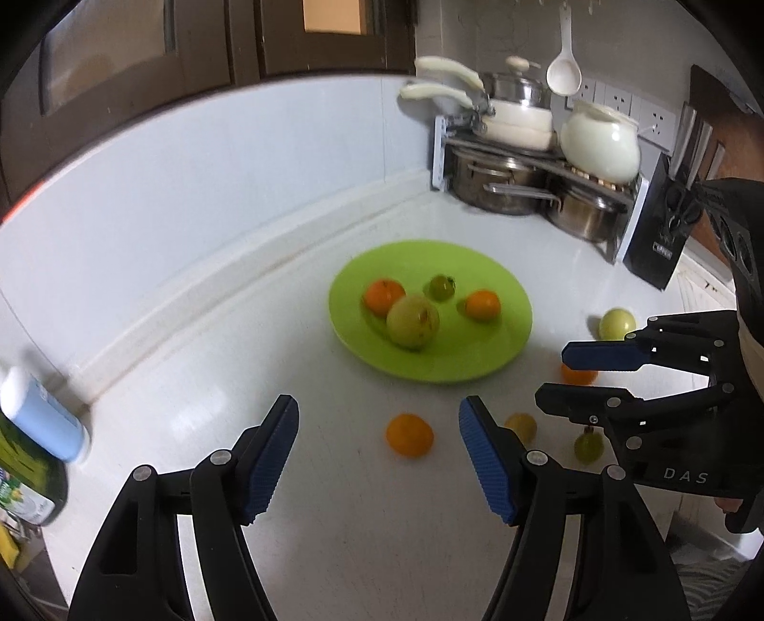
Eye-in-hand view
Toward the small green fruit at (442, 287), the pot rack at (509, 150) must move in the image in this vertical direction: down.
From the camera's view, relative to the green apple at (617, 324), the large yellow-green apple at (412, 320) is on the left.
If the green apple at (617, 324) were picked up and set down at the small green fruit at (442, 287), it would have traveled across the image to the left.
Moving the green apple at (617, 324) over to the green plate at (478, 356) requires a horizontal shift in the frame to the left.
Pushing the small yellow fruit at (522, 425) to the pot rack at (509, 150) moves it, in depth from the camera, farther
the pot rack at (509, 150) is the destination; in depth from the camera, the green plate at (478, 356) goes farther
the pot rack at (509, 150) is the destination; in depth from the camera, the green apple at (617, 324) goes farther
